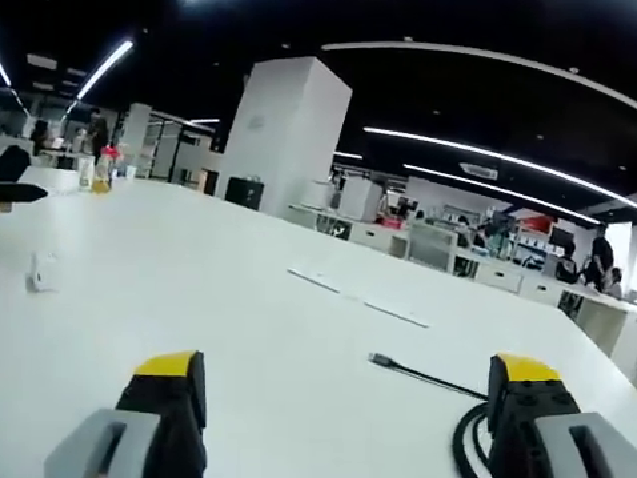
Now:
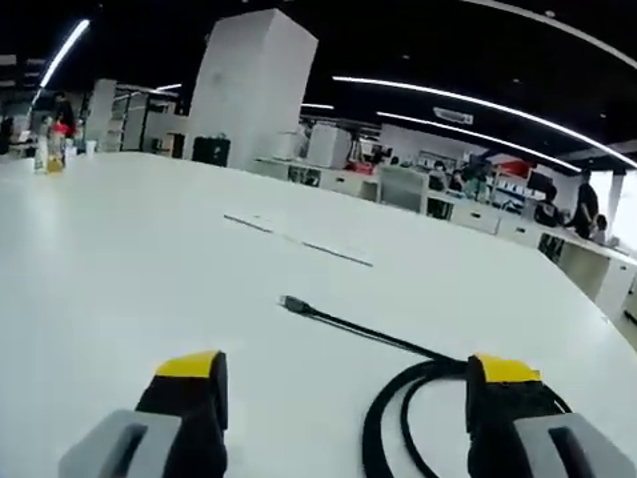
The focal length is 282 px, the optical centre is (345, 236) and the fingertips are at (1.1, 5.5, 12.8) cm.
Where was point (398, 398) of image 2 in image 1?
[469, 433]
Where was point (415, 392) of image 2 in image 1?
[478, 425]
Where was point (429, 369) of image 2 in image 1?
[487, 409]
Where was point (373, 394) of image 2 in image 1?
[452, 433]
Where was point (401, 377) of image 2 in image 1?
[467, 416]
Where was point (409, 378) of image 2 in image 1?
[472, 416]
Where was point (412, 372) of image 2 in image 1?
[474, 411]
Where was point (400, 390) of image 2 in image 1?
[468, 426]
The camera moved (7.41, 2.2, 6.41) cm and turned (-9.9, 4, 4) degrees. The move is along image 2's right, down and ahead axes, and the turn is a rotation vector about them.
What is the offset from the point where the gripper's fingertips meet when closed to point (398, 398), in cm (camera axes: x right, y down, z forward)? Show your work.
Same point in image 1: (469, 433)
Lens distortion: too large to triangulate
Depth ≈ 16.2 cm
Right of the camera ≈ 3.5 cm
Down from the camera ≈ 10.8 cm
Offset = (right, down, depth) - fingertips = (3.5, 10.8, 16.2) - (1.1, 5.5, 12.8) = (2.4, 5.3, 3.4) cm
Between the fingers? no
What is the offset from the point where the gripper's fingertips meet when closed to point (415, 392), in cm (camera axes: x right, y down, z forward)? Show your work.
Same point in image 1: (478, 425)
Lens distortion: too large to triangulate
Depth ≈ 16.8 cm
Right of the camera ≈ 4.7 cm
Down from the camera ≈ 10.7 cm
Offset = (right, down, depth) - fingertips = (4.7, 10.7, 16.8) - (1.1, 5.5, 12.8) = (3.6, 5.2, 4.0) cm
Between the fingers? no
